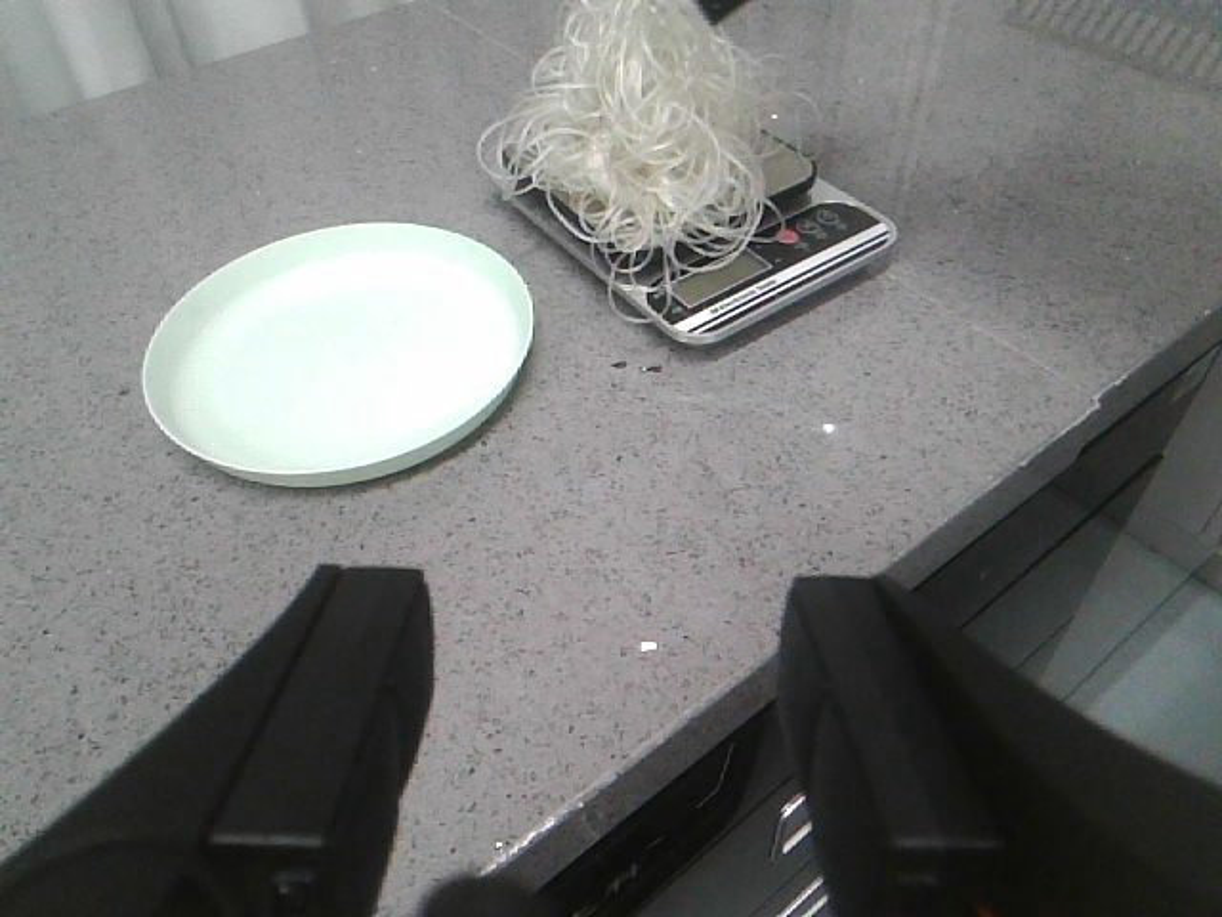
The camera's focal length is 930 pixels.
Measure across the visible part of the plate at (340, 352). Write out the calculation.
True size ~ 17.8 cm
Opposite edges: (148, 403), (531, 307)
Size in pixels = sqrt((531 - 148)**2 + (403 - 307)**2) = 395 px
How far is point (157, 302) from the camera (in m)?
0.509
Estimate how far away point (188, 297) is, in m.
0.473
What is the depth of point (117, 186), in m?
0.601
